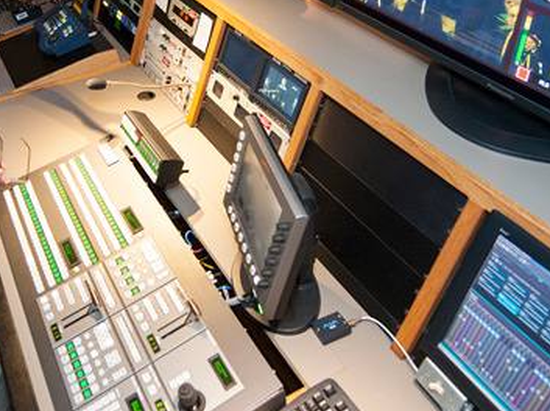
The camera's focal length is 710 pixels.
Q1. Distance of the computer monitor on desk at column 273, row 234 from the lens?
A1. 119.8 cm

